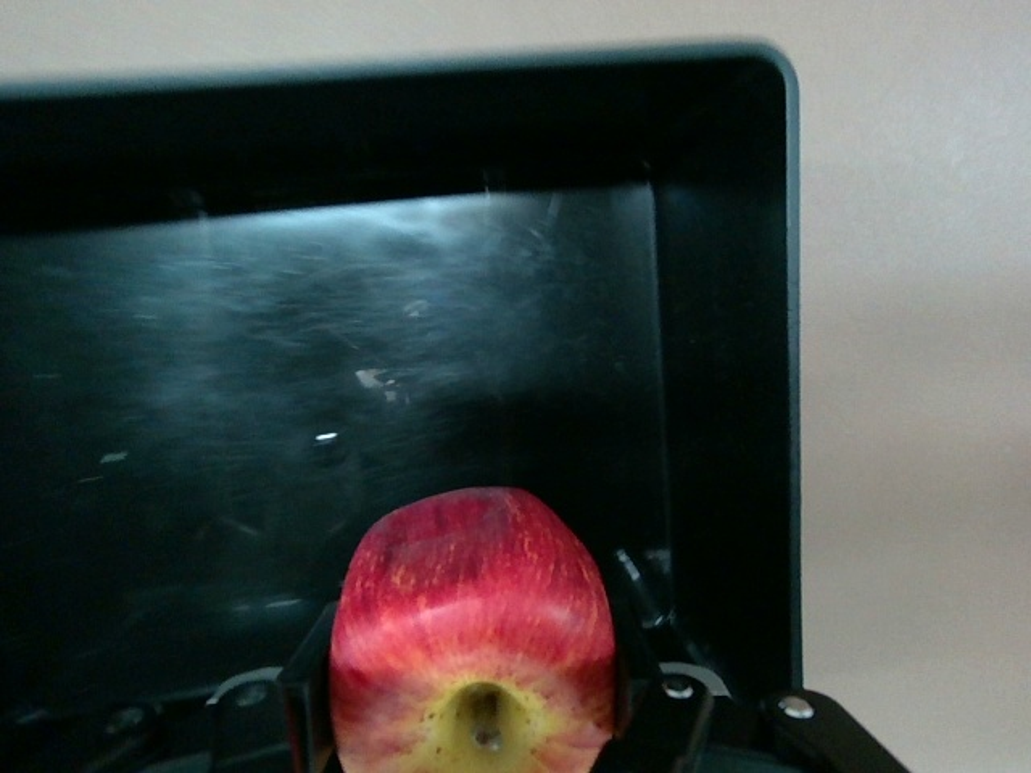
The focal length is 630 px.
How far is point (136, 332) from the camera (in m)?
0.25
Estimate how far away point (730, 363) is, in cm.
22.0
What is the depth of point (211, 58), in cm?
23.9
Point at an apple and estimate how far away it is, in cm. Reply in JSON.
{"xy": [474, 644], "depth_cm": 11.8}
